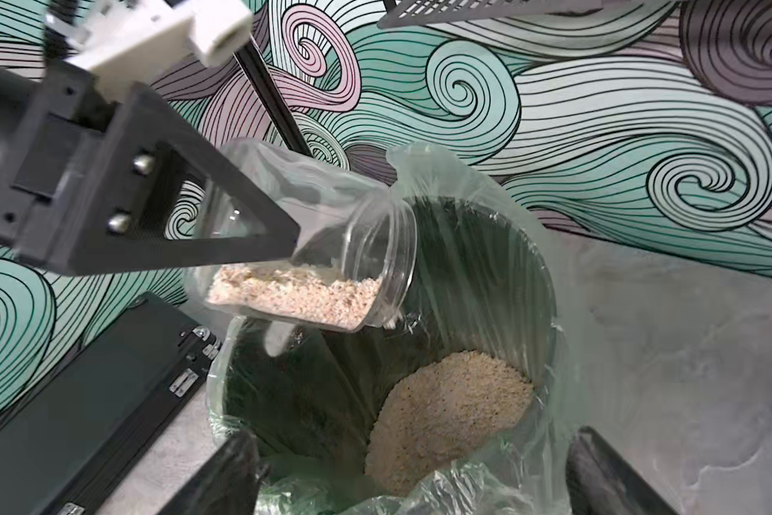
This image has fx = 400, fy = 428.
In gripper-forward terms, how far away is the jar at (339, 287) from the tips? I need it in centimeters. 10.4 centimeters
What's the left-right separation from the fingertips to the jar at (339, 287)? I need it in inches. 1.3 inches left
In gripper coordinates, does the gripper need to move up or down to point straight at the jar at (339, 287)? down
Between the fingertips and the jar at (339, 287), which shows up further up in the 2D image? the jar at (339, 287)
